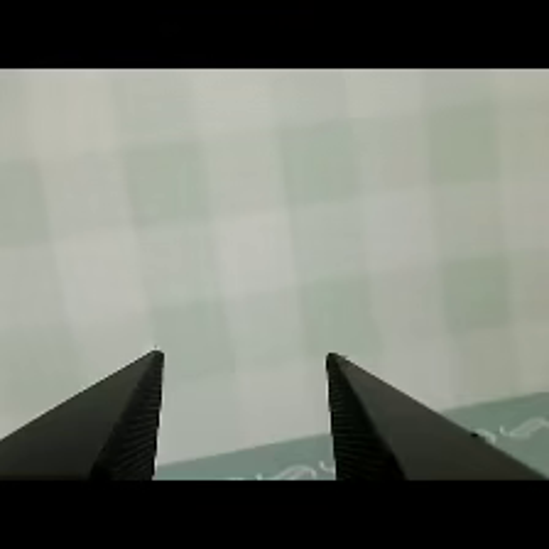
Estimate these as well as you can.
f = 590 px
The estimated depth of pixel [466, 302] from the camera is 32.1 cm.
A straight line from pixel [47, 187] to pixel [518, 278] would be 25.2 cm long.
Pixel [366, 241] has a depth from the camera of 31.0 cm.
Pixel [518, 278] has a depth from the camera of 32.3 cm.
